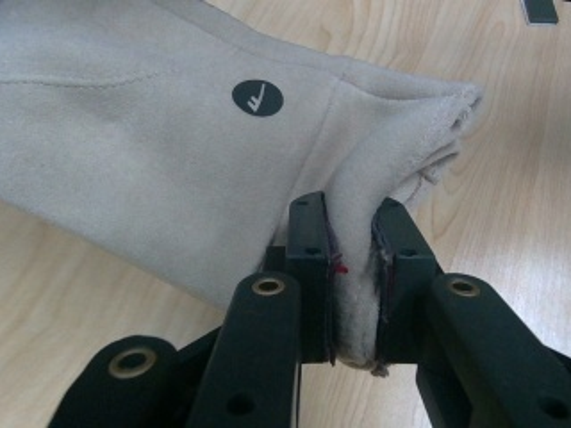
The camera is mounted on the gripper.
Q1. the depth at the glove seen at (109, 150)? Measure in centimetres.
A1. Close to 13.3 cm.

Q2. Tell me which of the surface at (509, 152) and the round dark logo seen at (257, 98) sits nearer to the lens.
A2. The round dark logo seen at (257, 98) is closer.

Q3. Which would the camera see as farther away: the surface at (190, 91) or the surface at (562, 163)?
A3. It would be the surface at (562, 163).

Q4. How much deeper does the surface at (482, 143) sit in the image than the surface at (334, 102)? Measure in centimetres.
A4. 7.9 cm farther.

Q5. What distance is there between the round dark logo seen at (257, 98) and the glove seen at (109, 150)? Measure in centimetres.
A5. It comes to 6.2 cm.

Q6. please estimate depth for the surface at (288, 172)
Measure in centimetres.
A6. The depth is 13.6 cm.

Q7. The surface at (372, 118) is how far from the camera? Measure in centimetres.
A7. Depth: 15.2 cm.

